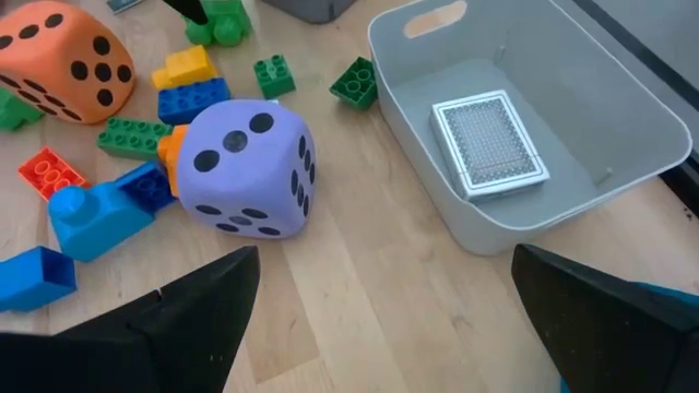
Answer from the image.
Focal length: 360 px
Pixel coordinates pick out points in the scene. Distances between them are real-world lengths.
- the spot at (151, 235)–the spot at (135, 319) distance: 0.27 m.
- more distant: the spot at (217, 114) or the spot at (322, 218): The spot at (322, 218).
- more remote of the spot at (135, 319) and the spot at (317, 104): The spot at (317, 104).
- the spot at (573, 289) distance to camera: 0.08 m.
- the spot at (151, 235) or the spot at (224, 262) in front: The spot at (224, 262).
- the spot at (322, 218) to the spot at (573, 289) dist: 0.22 m.
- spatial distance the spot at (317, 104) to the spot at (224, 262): 0.27 m.
